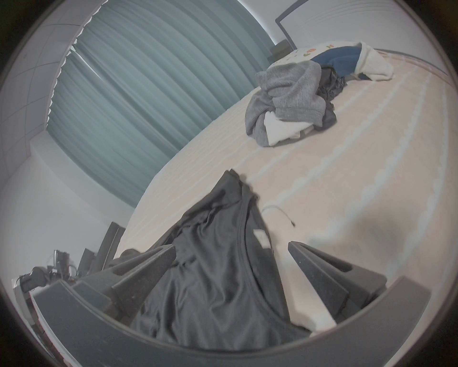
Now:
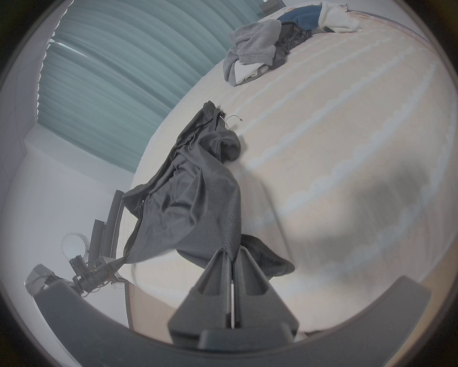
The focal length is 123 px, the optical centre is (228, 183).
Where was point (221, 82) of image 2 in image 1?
[239, 133]
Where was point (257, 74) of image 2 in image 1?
[299, 136]
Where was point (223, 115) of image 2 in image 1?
[256, 199]
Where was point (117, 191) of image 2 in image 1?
[113, 223]
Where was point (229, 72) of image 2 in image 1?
[255, 125]
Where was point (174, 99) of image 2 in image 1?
[181, 139]
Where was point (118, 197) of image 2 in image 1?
[113, 229]
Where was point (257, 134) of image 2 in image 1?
hidden
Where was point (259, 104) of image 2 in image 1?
[321, 199]
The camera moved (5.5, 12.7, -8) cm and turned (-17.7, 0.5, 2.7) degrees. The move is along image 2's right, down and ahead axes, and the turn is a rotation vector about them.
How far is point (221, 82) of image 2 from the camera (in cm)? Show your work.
Same point in image 1: (239, 133)
Lens distortion: too large to triangulate
Estimated depth ≈ 43.0 cm
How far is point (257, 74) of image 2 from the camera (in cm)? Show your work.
Same point in image 1: (299, 136)
Lens distortion: too large to triangulate
Estimated depth ≈ 25.1 cm
